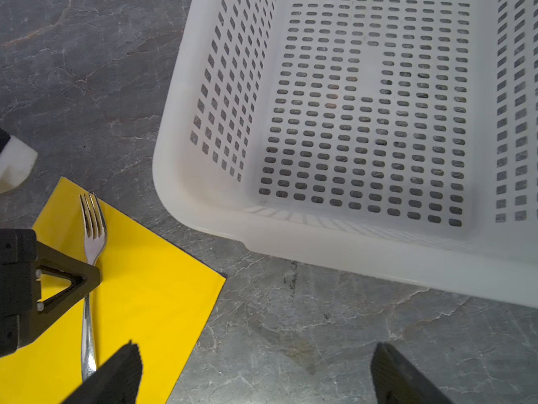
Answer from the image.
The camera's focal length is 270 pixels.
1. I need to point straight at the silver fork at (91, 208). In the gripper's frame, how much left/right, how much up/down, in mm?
You'd move 159 millimeters left and 38 millimeters down.
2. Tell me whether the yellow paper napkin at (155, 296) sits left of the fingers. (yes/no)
yes
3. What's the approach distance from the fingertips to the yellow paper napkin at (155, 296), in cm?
It's 12.2 centimeters.
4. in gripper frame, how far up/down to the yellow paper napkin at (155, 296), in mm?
Move 92 millimeters down.
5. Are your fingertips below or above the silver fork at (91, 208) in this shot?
In the shot, the fingertips are below the silver fork at (91, 208).
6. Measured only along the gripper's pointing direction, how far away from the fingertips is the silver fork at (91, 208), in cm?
Looks like 17.8 centimeters.
